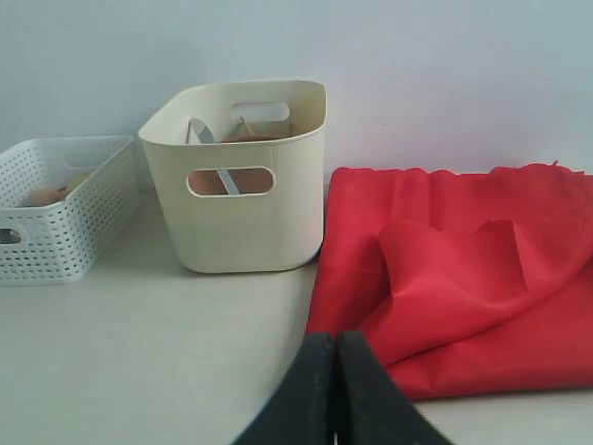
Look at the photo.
1. how wide the basket at (268, 230) is? Use mm. Digits only.
156
2. What's the z-distance of the red cloth at (502, 279) from the camera? Use mm. Digits only.
439
